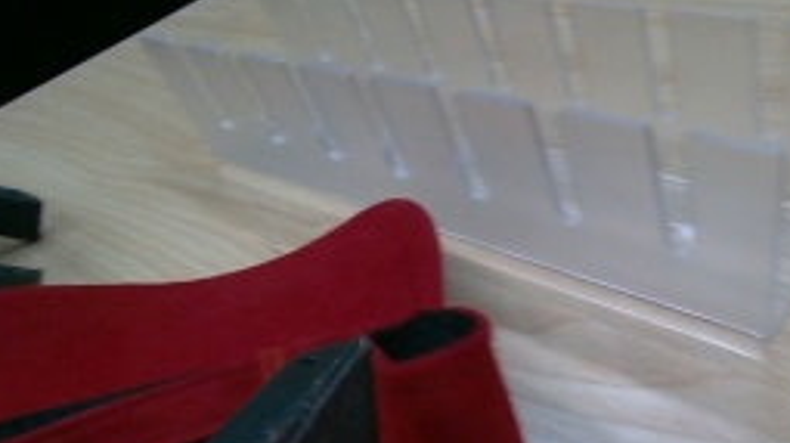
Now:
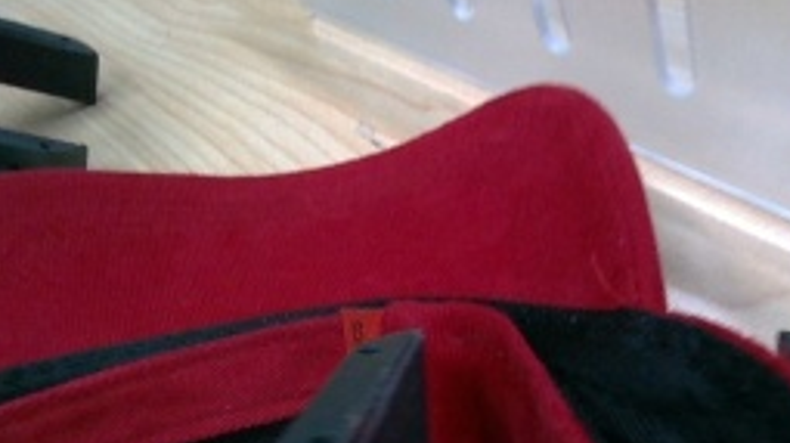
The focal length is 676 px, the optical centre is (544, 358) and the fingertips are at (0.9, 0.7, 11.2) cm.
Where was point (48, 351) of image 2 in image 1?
[39, 406]
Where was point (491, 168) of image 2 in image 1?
[357, 258]
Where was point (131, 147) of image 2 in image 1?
[74, 271]
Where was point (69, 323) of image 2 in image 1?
[53, 387]
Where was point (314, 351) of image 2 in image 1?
[239, 383]
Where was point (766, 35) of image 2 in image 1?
[517, 154]
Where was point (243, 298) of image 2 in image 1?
[183, 361]
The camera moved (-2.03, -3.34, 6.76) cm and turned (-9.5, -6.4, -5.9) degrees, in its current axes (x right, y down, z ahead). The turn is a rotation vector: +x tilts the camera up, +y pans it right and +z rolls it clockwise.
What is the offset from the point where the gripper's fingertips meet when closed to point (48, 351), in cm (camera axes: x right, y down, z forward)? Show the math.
Match in image 1: (39, 406)
Lens distortion: small
Without the rotation = (39, 406) rotated by (9.5, 6.4, 5.9) degrees = (148, 249)
Parallax in y = 249 - 351 = -102 px
Pixels from centre = 249 - 358 = -109 px
Depth = (focal length * move down - pixels from centre * move ahead) / parallax = (676 * (-3.34) - (-109) * 6.76) / (-102) = (-2257.84 - (-736.84)) / (-102) = -1521 / (-102) = 14.9 cm
Right of the camera ~ -11.1 cm
Down from the camera ~ -0.2 cm
From the fingertips = (right, down, depth) - fingertips = (-11.1, -0.2, 14.9) - (0.9, 0.7, 11.2) = (-12.0, -0.9, 3.7) cm
Would closing now pinch that exact spot? no
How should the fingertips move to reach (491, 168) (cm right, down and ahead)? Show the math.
Match in image 1: (357, 258)
Lens distortion: small
Without the rotation = (357, 258) rotated by (9.5, 6.4, 5.9) degrees = (447, 128)
Parallax in x = 447 - 491 = -44 px
Pixels from centre = 447 - 544 = -97 px
Depth = (focal length * move right - pixels from centre * move ahead) / parallax = (676 * (-2.03) - (-97) * 6.76) / (-44) = (-1372.28 - (-655.72)) / (-44) = -716.56 / (-44) = 16.3 cm
Right of the camera = (x - centre x) * depth / focal length = (491 - 544) * 16.3 / 676 = -1.3 cm
Down from the camera = (y - centre y) * depth / focal length = (168 - 358) * 16.3 / 676 = -4.6 cm
From the fingertips = (right, down, depth) - fingertips = (-1.3, -4.6, 16.3) - (0.9, 0.7, 11.2) = (-2.2, -5.3, 5.1) cm
Would closing now pinch that exact spot? no
